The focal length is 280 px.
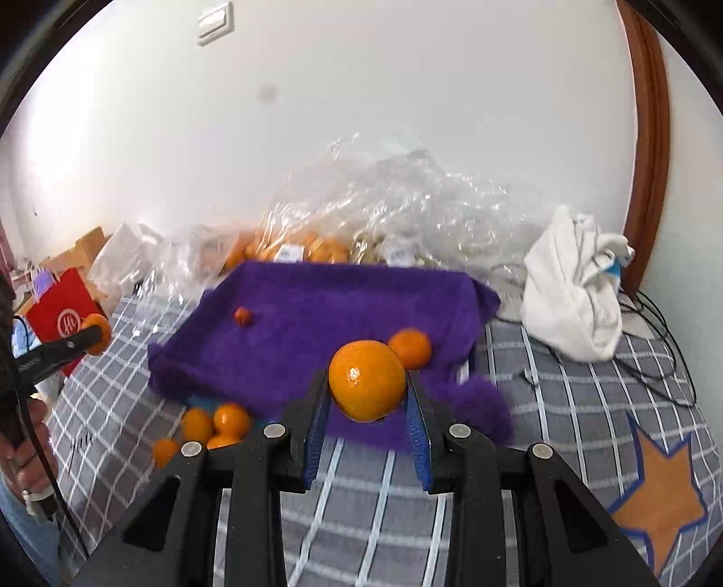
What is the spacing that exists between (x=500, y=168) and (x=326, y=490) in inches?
19.00

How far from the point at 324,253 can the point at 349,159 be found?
0.17m

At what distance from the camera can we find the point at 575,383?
21.4 centimetres

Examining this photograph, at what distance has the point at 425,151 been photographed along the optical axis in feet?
1.26

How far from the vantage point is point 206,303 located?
1.058 feet

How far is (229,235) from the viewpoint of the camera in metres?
0.46

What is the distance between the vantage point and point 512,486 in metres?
0.06

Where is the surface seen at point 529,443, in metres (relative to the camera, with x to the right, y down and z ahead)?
(0.130, 0.109, 0.176)

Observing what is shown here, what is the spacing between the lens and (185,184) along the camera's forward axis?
48.7 cm

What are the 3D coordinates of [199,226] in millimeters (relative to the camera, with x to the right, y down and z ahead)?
(-311, -151, 437)

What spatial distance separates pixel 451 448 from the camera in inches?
2.87

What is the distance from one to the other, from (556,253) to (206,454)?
1.110 ft

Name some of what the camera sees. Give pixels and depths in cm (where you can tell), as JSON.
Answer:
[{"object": "small red-orange fruit", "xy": [243, 315], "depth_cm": 31.7}, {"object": "clear plastic bag", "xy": [362, 217]}, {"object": "red paper bag", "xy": [59, 312]}, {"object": "grey checked bedcover", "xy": [565, 407], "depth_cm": 19.6}, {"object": "white cloth bag", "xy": [574, 289], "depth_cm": 22.1}]

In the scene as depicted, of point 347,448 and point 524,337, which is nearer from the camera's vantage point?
point 347,448

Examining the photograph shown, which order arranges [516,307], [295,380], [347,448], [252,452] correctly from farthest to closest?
[516,307] > [295,380] > [347,448] > [252,452]

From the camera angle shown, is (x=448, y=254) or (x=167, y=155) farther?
(x=167, y=155)

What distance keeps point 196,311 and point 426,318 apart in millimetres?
284

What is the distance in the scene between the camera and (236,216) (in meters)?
0.52
